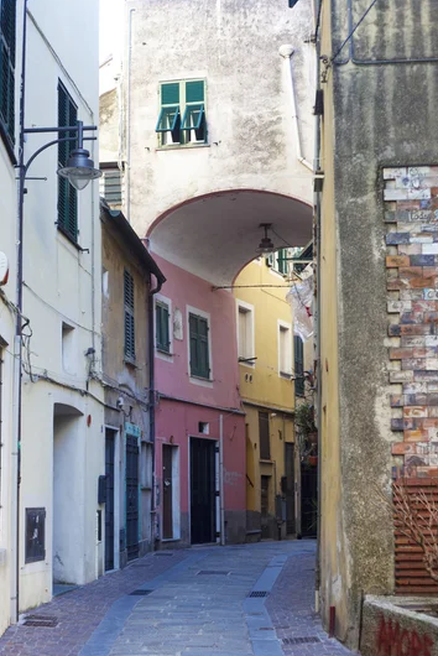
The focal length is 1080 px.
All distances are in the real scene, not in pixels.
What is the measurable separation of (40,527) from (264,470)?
15953mm

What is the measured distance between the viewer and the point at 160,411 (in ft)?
70.7

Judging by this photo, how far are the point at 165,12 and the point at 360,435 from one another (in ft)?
48.5

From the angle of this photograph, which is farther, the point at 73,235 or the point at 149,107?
the point at 149,107

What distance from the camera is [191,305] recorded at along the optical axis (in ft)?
79.1

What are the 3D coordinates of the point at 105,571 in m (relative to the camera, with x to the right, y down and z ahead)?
(-1.69, 3.62, 16.02)

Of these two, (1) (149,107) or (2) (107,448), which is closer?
(2) (107,448)

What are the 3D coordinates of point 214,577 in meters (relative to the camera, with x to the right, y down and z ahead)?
(-0.06, 3.54, 15.28)

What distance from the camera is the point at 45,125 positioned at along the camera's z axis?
43.7 feet

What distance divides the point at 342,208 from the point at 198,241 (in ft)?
45.5

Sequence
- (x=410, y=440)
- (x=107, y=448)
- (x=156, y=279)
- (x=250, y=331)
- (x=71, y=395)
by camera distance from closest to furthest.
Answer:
(x=410, y=440)
(x=71, y=395)
(x=107, y=448)
(x=156, y=279)
(x=250, y=331)

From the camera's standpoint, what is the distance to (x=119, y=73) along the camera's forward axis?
22.4 m

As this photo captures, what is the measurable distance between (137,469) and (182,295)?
18.3 ft

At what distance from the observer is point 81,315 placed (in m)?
14.8

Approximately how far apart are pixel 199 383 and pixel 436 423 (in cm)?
1505

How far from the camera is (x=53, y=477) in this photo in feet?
47.0

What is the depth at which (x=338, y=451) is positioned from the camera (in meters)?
9.44

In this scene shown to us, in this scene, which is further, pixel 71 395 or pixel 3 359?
pixel 71 395

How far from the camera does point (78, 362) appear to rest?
1451cm

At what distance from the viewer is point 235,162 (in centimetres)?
2092

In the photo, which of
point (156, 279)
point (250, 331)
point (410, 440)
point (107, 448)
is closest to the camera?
point (410, 440)

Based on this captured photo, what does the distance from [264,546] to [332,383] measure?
13608mm

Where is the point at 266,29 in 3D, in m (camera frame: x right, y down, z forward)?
(0.95, -5.95, 21.43)
